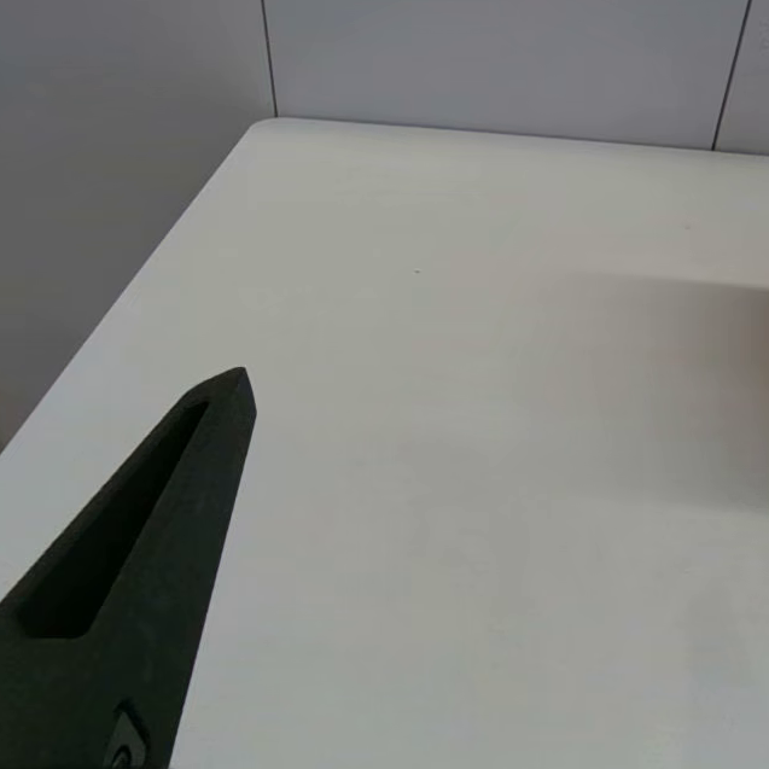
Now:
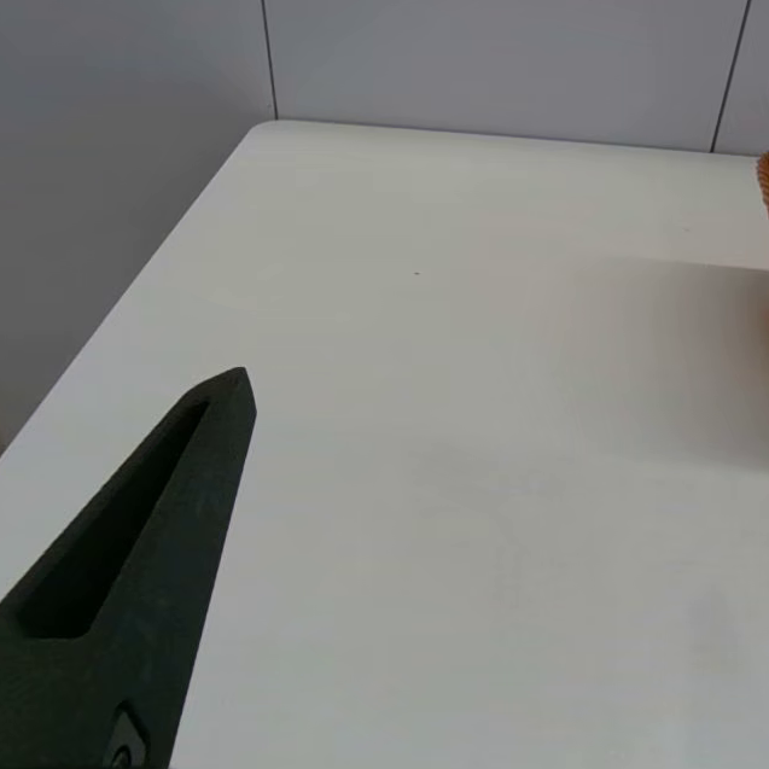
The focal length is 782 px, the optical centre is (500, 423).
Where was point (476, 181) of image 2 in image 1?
[476, 180]
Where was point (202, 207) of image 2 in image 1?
[201, 205]
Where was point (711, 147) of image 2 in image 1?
[713, 144]
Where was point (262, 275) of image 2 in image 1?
[262, 274]
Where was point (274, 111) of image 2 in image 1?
[274, 109]
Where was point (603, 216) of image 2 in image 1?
[603, 215]
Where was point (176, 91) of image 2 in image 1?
[176, 88]
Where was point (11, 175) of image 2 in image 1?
[10, 173]
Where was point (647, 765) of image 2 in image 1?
[648, 767]
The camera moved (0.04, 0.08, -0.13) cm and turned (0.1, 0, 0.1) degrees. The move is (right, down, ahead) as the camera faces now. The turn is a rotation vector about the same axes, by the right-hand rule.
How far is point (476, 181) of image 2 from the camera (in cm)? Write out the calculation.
Same point in image 1: (476, 180)
Lens distortion: small
With the camera's turn undone = (476, 180) rotated by (-0.1, 0, -0.1) degrees = (476, 182)
Parallax in y = 182 − 181 = 1 px, too small to triangulate
Depth ≈ 63.4 cm
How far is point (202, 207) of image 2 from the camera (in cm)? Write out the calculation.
Same point in image 1: (201, 205)
Lens distortion: small
With the camera's turn undone = (201, 205) rotated by (-0.1, 0, -0.1) degrees = (201, 207)
Parallax in x = 201 − 202 = -1 px, too small to triangulate
Depth ≈ 56.8 cm
